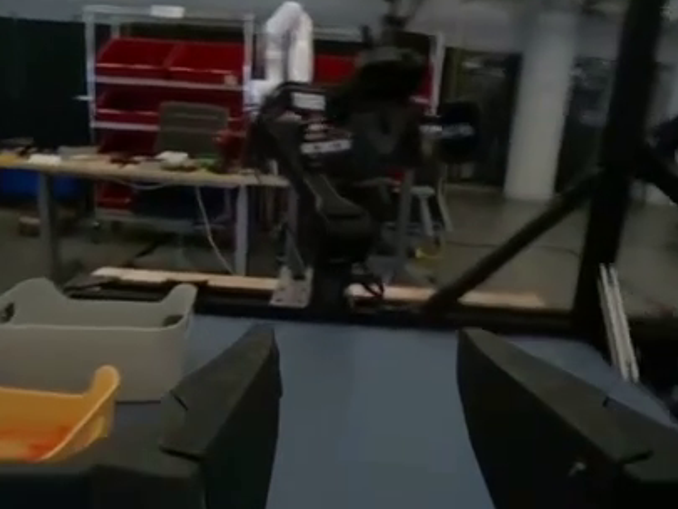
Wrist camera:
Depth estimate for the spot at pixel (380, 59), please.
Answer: 0.53 meters
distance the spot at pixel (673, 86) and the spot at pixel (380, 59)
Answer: 4.84 meters
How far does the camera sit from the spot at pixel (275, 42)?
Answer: 2.53 meters
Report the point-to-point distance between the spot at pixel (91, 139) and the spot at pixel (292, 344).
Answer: 3.53 meters
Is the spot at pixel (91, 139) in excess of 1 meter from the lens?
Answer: Yes
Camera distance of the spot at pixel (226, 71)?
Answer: 3.58 meters
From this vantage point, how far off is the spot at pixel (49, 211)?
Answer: 3.19 meters
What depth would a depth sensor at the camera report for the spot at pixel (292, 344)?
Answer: 0.68 meters
